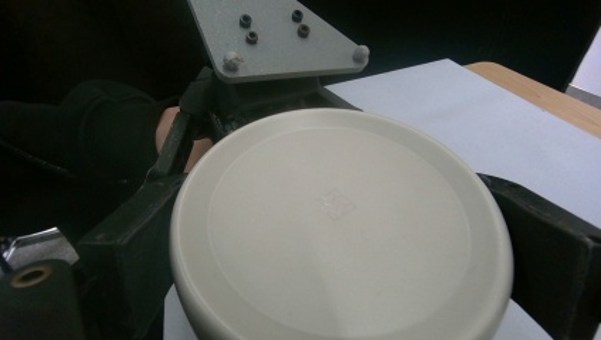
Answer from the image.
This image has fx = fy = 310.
I'd like the distance from the camera to the round cream lid seen at x=340, y=228. -> around 7.2 centimeters
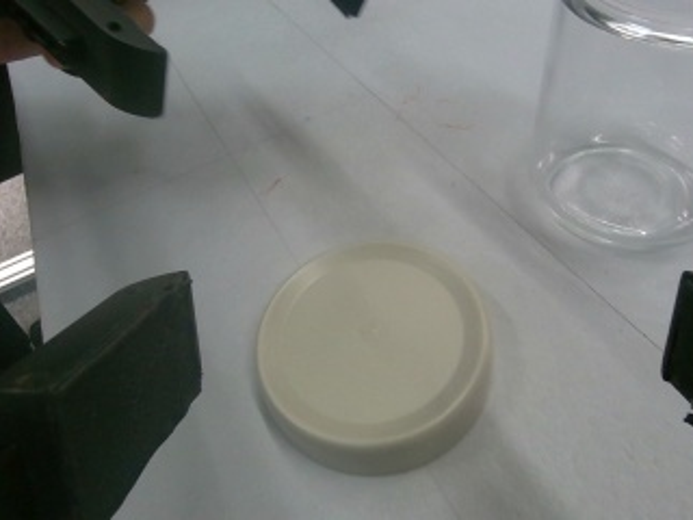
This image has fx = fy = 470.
I'd like the distance from the camera to the lid seen at x=377, y=354. -> around 15.6 centimeters
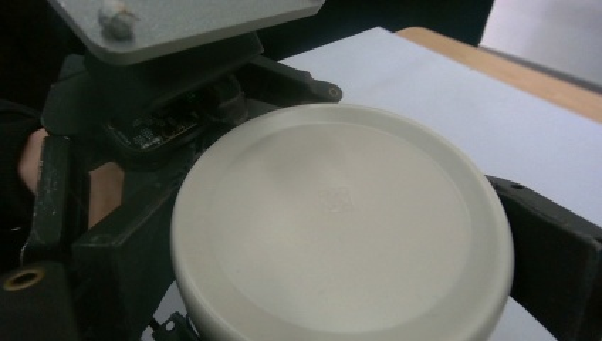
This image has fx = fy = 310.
I'd like the distance from the camera to the lid seen at x=341, y=225. -> around 7.1 centimeters
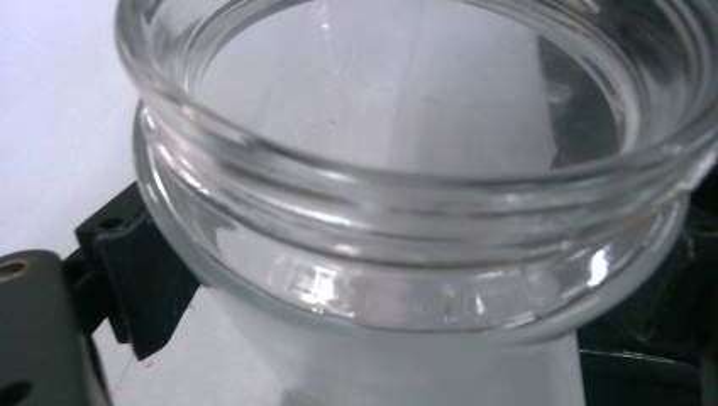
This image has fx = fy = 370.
I'd like the distance from the camera to point x=75, y=93. -> around 23.4 centimeters
